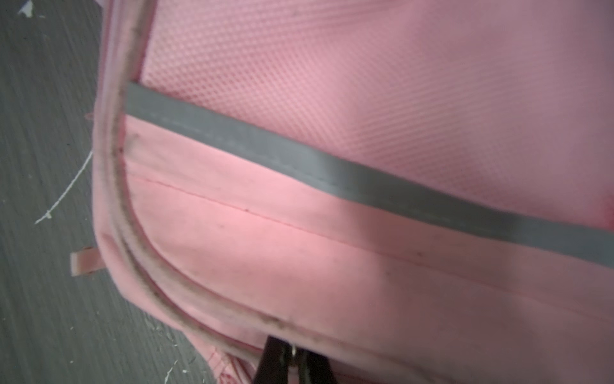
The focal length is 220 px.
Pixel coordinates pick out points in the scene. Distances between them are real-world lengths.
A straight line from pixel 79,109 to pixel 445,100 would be 22.7cm long.
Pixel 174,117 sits 6.3cm from the camera.
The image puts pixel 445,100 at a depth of 6.4cm.
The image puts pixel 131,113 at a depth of 6.5cm.
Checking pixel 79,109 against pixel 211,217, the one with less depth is pixel 211,217.
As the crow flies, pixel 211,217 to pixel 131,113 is 3.8cm.
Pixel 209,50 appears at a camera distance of 6.0cm.
